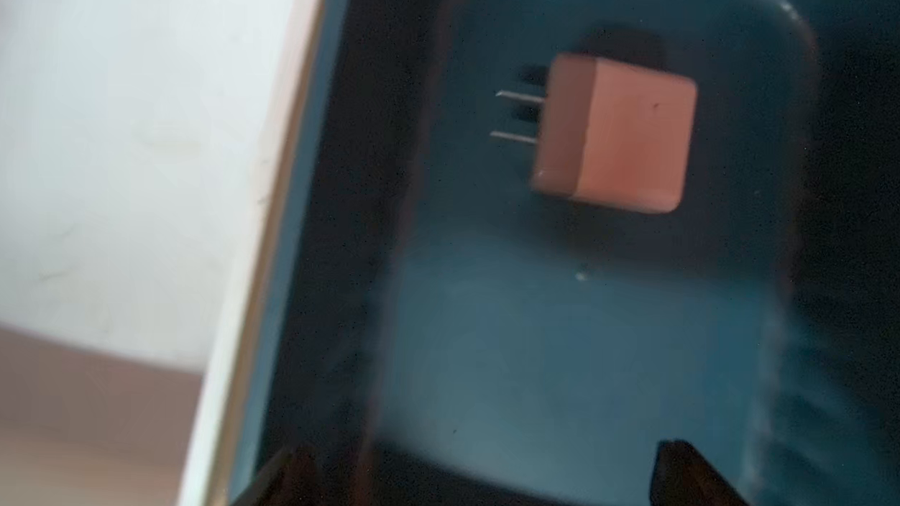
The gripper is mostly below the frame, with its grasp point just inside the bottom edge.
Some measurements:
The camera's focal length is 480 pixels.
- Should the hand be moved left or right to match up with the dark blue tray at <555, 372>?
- Right.
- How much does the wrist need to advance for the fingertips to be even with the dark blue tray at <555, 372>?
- Approximately 6.5 cm.
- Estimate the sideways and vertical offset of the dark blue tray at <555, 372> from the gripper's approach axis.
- Right: 2.4 cm and down: 4.1 cm.
